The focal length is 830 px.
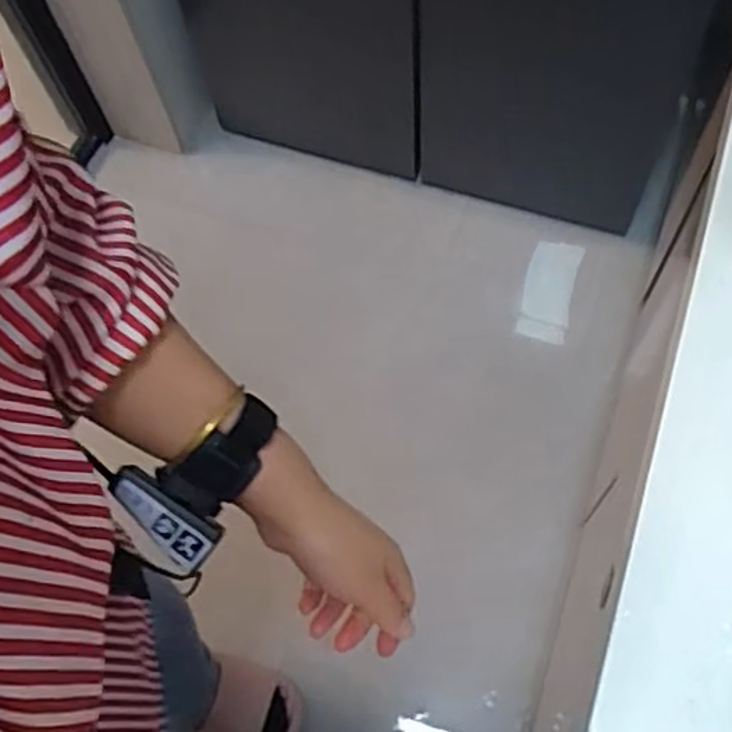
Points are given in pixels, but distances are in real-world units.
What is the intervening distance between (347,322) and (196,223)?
12.96 inches

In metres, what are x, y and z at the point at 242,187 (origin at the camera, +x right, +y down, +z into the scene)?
(-0.223, -0.337, 1.561)

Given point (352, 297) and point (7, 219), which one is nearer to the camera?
point (7, 219)

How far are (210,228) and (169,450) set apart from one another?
1.15 meters

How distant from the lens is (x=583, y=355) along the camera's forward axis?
4.711ft

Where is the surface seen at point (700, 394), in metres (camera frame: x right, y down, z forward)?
(0.267, 0.022, 0.632)

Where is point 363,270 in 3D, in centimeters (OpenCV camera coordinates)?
(0.1, -18.1, 154.9)

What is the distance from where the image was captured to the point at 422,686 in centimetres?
123.0

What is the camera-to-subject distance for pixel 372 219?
5.052 ft

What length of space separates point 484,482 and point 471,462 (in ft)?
0.14

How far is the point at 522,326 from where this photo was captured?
148.1cm

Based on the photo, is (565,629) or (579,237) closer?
(565,629)

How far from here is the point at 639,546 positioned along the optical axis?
1.897 feet

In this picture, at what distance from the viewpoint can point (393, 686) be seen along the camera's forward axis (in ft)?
4.03

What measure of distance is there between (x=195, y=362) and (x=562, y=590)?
0.97 meters

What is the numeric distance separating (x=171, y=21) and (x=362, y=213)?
1.483 ft

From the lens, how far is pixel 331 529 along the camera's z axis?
494 millimetres

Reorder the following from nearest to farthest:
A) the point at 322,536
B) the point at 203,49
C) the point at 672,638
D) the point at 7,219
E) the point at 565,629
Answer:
the point at 7,219
the point at 322,536
the point at 672,638
the point at 565,629
the point at 203,49

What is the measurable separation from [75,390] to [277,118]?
1193mm

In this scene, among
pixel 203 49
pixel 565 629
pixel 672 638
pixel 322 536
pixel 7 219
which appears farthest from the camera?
pixel 203 49

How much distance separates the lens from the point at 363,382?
1.51 m

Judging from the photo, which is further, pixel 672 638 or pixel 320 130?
pixel 320 130

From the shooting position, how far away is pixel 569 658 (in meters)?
1.21
